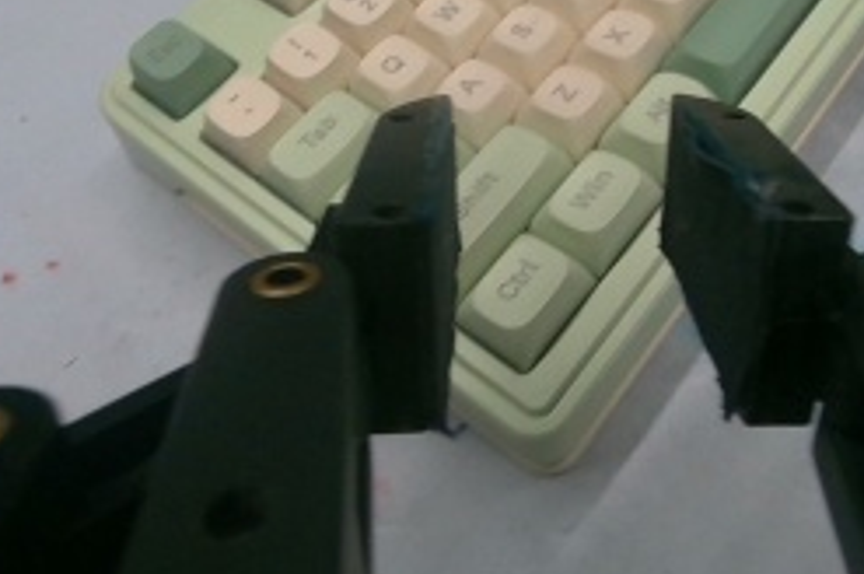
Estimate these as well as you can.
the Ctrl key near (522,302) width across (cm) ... 1.7
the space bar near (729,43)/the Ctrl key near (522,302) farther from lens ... space bar
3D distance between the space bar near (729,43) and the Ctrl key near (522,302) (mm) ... 72
